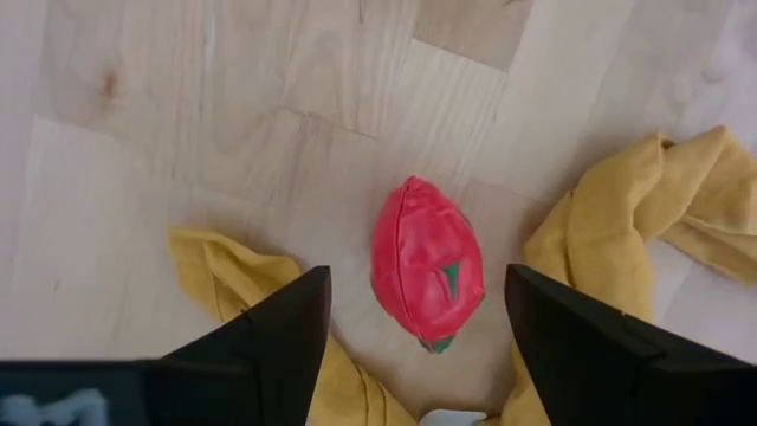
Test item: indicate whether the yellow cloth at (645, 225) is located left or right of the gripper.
right
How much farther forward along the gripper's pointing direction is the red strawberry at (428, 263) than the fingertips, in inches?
1.3 in
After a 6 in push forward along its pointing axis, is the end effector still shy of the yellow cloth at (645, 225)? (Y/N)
N
